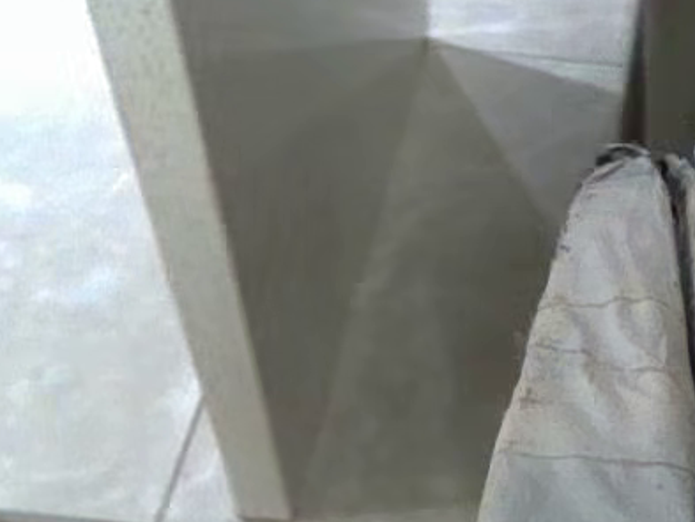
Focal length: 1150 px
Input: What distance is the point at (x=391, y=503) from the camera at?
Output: 0.900 metres
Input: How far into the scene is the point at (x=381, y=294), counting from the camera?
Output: 1.045 metres
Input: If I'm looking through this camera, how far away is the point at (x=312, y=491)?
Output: 0.913 metres
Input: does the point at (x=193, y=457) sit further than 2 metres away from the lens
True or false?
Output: false
